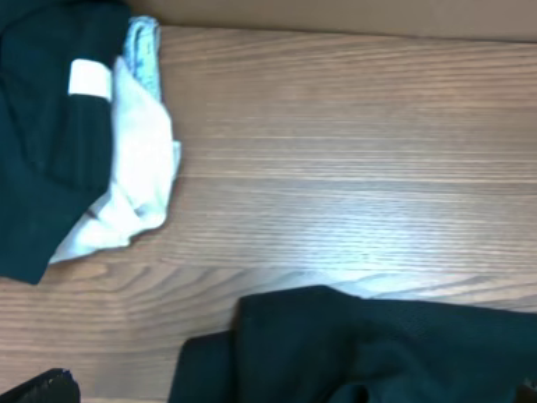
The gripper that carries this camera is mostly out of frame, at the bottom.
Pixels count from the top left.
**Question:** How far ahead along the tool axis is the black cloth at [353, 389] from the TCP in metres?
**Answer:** 0.219

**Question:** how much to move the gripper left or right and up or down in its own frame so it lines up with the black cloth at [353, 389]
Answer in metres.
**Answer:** right 0.048 and down 0.217

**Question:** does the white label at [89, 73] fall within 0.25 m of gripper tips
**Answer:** No

